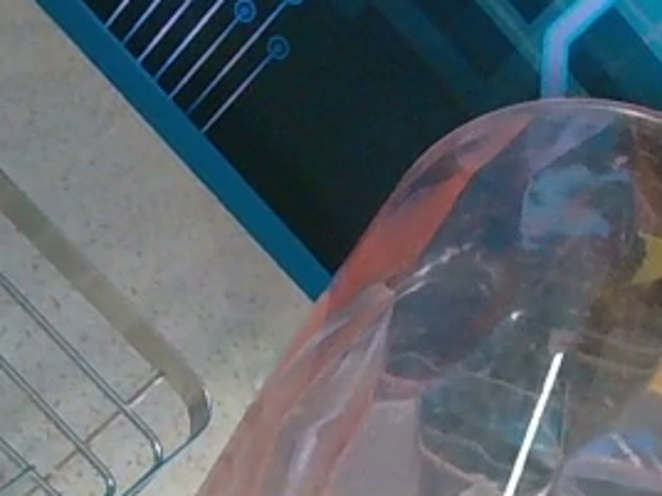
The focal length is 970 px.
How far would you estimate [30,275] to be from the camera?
55.7 cm

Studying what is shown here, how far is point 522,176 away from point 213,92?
671 millimetres

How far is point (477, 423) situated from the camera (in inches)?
3.63

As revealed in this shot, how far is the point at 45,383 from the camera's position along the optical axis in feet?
1.680

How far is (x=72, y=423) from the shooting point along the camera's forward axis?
1.657 ft

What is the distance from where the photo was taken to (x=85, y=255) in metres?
0.596

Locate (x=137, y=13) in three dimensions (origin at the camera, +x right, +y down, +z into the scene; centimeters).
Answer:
(-14.6, -18.0, 79.0)

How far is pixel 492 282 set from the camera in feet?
0.362

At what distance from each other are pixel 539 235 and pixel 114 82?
26.23 inches

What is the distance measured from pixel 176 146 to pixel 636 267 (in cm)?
66.0

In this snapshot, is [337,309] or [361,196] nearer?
[337,309]

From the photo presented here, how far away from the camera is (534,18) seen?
670 mm

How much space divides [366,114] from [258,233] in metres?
0.121

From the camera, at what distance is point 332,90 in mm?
743

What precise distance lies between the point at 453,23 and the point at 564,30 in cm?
8.0

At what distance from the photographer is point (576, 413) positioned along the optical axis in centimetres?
9.4

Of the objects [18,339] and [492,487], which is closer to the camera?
[492,487]

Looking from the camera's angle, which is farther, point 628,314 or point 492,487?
point 628,314

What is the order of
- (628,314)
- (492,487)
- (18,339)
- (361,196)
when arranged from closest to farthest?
(492,487) < (628,314) < (18,339) < (361,196)

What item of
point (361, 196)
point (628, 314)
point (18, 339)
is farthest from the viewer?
point (361, 196)

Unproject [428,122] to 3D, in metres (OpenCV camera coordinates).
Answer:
(0.074, -0.093, 0.721)

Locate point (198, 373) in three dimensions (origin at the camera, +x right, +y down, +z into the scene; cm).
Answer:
(-7.8, 7.6, 59.2)
